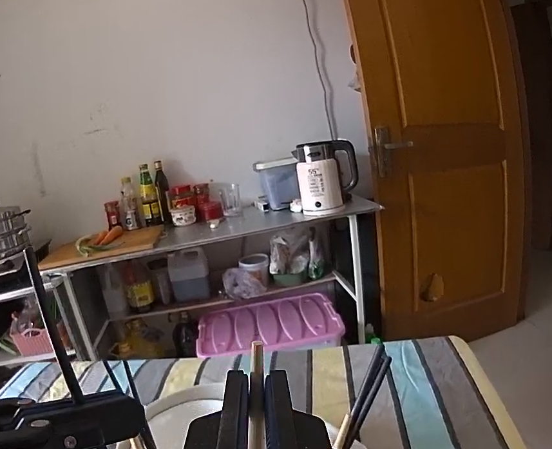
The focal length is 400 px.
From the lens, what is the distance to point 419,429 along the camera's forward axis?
1.183ft

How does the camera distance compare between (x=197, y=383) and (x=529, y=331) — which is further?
(x=529, y=331)

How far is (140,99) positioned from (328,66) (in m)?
0.820

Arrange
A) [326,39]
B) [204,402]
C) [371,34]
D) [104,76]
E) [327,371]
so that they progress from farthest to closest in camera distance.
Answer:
[326,39]
[104,76]
[371,34]
[327,371]
[204,402]

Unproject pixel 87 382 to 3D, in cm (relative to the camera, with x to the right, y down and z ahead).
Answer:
(-29.0, 23.6, 52.5)

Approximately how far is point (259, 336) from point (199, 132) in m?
0.868

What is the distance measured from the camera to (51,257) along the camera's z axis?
129.0cm

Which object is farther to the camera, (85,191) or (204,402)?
(85,191)

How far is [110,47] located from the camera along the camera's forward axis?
1500mm

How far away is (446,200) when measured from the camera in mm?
1484

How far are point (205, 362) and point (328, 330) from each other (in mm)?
881

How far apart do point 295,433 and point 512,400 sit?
1.578 m

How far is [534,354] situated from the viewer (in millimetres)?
1457

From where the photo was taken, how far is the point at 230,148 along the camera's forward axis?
165.6 cm

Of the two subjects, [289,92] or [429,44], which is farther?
[289,92]

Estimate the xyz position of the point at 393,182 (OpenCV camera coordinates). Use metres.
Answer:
(0.433, -0.164, 1.426)

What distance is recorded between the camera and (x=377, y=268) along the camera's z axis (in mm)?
1529

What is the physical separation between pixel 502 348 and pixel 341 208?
1056 mm

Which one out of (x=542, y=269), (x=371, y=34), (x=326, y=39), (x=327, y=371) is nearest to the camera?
(x=327, y=371)

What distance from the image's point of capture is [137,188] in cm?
160.9

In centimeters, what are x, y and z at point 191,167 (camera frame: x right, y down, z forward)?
(-35.2, -24.6, 164.4)

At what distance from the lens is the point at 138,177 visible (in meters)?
1.611

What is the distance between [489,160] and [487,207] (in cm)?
19.8
